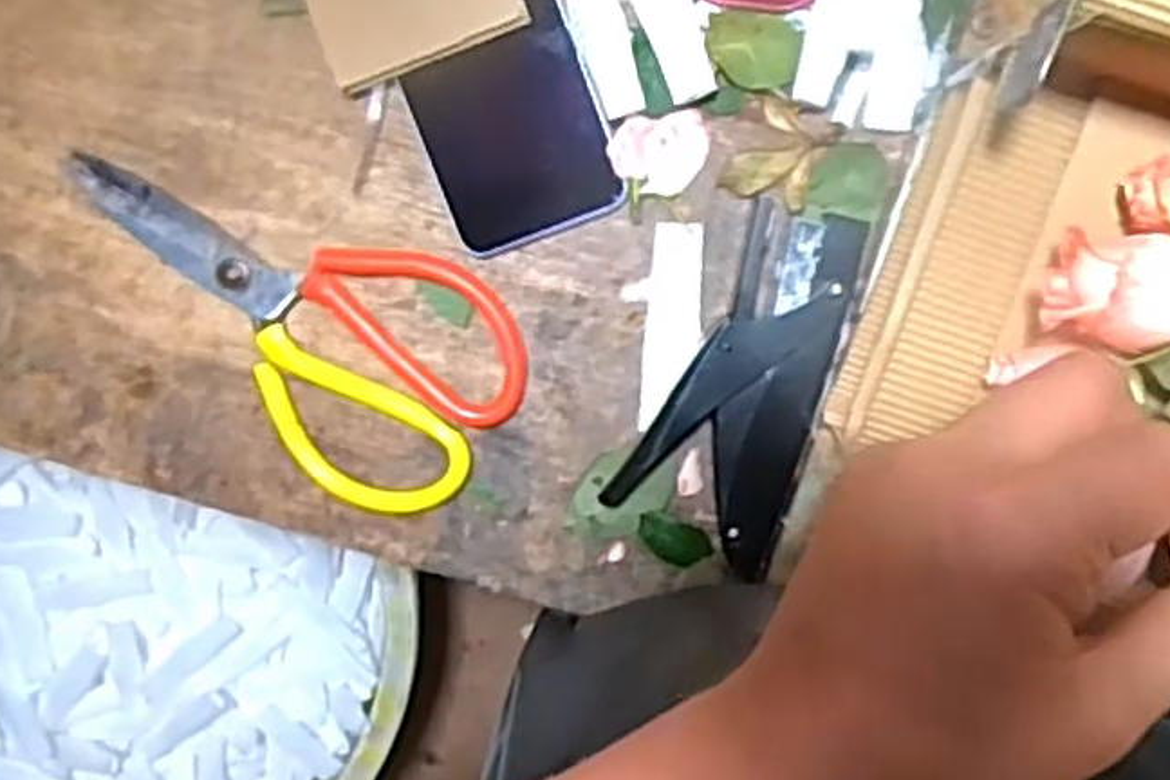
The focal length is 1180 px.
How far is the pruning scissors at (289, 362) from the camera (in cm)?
49.1
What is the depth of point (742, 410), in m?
0.475
